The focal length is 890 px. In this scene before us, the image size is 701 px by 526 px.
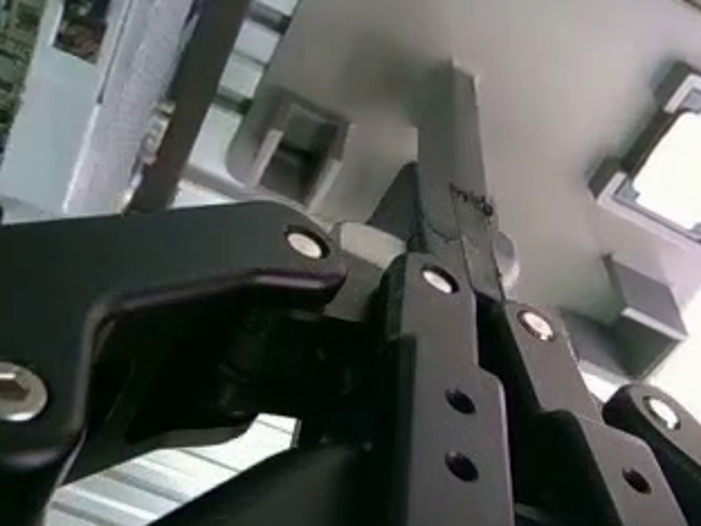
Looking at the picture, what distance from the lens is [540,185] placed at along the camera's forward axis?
0.381 metres

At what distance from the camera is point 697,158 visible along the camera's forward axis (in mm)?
354

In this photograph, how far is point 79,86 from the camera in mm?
196

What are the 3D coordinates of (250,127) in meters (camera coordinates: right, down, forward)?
(-0.042, -0.057, 0.378)

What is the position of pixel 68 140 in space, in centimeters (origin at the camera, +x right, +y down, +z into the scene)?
(-6.4, -2.8, 20.2)

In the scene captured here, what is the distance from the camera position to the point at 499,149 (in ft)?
1.226

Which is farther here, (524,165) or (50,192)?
(524,165)

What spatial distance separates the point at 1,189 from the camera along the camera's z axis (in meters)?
0.210

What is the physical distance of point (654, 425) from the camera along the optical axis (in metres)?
0.115

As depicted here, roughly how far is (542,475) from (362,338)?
1.12 inches

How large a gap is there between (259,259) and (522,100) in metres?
0.274

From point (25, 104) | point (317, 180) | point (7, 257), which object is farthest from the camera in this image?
point (317, 180)

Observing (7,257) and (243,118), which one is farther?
(243,118)

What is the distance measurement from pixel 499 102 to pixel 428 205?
0.221 m

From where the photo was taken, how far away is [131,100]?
0.823ft

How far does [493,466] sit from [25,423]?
44mm

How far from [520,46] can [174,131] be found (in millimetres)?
143

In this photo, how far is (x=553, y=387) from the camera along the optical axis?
4.51 inches

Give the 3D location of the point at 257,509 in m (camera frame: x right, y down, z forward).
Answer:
(-0.008, 0.022, 0.080)

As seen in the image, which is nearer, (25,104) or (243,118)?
(25,104)

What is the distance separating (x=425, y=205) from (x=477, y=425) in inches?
2.62

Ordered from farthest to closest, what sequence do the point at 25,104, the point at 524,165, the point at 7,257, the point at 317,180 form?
the point at 524,165 > the point at 317,180 > the point at 25,104 > the point at 7,257

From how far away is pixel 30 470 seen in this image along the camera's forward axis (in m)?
0.069
